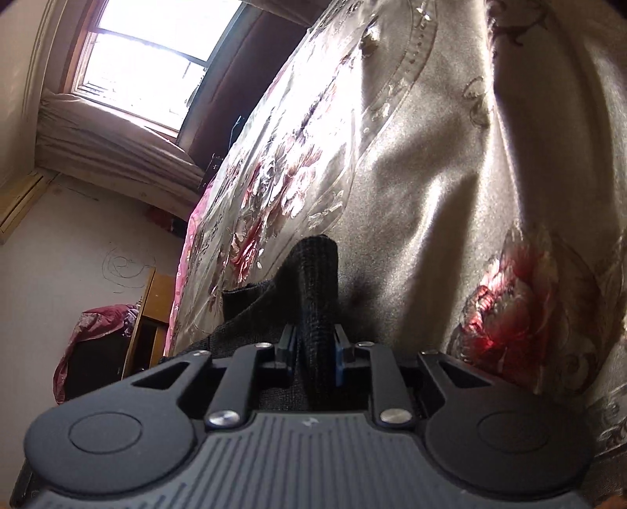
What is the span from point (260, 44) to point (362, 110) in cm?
192.8

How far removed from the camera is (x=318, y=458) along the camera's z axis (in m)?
0.04

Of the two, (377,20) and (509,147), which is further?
(377,20)

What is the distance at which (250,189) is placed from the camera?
1.481 ft

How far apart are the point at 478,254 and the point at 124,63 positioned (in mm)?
2827

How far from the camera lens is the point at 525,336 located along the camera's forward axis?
0.233 feet

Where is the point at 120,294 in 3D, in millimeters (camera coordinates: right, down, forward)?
(-1384, 231, 1828)

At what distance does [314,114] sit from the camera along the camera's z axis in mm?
309

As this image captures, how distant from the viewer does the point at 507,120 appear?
8.8 centimetres

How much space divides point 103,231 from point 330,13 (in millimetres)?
2334

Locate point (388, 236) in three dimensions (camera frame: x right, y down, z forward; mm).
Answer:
(40, -13, 142)

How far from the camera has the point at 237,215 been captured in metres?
0.47

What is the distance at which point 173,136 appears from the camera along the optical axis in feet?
6.97

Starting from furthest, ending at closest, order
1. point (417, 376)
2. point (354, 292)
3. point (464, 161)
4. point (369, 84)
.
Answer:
point (369, 84) → point (354, 292) → point (464, 161) → point (417, 376)

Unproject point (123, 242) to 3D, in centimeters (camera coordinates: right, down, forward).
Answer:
(-154.3, -17.4, 208.5)

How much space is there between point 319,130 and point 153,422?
0.938 feet

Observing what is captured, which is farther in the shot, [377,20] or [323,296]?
[377,20]

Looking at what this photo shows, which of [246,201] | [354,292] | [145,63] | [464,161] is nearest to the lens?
[464,161]

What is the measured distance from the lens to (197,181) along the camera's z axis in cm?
213.8

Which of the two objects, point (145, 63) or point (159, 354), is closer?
point (159, 354)

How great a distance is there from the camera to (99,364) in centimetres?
133.9

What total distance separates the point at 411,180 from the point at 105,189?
9.639 feet

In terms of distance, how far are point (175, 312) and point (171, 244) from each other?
5.173 ft
